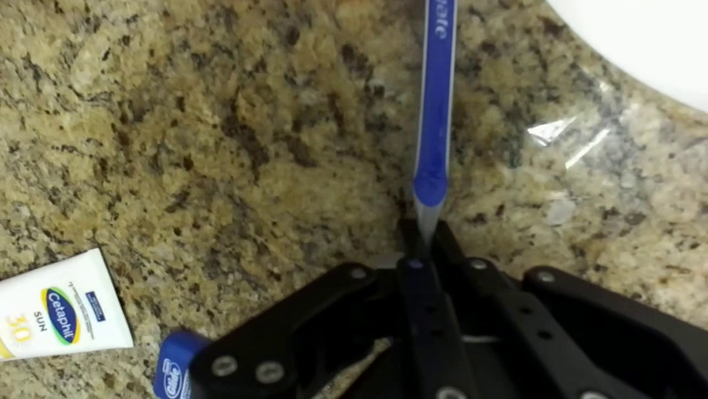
Comparing how far the blue floss box at (177,366) and the surface at (562,189) are from the camera, the nearer is the surface at (562,189).
Comparing how far the surface at (191,147) and the surface at (477,269) are from the camera, the nearer is the surface at (477,269).
Comparing how far the surface at (17,81) and the surface at (578,67) are from the camera, the nearer is the surface at (578,67).
Measured from the camera, the surface at (418,22) is 155 millimeters away.
The surface at (504,187) lies at roughly 162 millimeters from the camera.
The vector from the blue floss box at (177,366) to the surface at (562,189) has a length of 202 millimeters.
